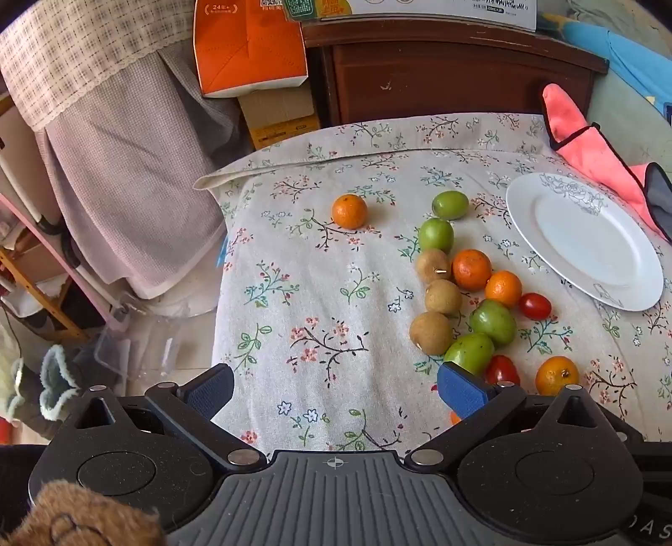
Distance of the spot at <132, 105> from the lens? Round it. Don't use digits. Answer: thirty-four centimetres
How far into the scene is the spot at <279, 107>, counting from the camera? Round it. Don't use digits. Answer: forty-eight centimetres
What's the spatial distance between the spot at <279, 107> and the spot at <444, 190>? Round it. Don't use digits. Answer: thirty-four centimetres
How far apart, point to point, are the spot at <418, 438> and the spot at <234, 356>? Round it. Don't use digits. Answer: fourteen centimetres
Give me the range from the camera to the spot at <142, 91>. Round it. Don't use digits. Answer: thirty-four centimetres
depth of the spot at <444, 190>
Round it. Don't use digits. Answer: thirty-two centimetres
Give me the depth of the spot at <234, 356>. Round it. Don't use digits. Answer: twenty-three centimetres
